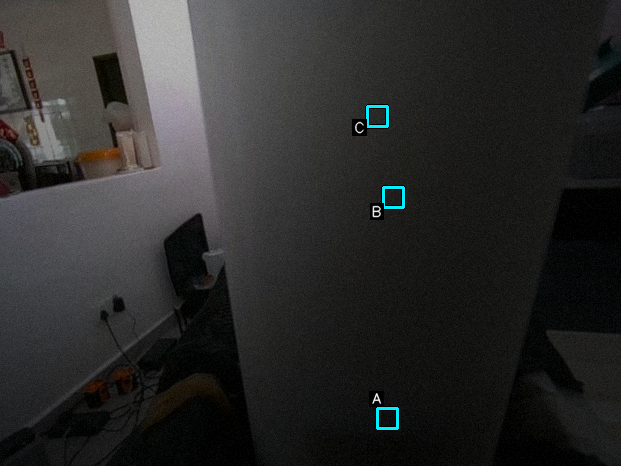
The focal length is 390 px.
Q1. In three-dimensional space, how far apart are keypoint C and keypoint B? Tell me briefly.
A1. Estimated: 0.4 inches.

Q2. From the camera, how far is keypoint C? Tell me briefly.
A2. Maybe 2.0 inches.

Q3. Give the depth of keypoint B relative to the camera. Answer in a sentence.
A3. The depth is 2.1 inches.

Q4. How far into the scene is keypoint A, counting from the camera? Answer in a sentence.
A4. I'd estimate 2.3 inches.

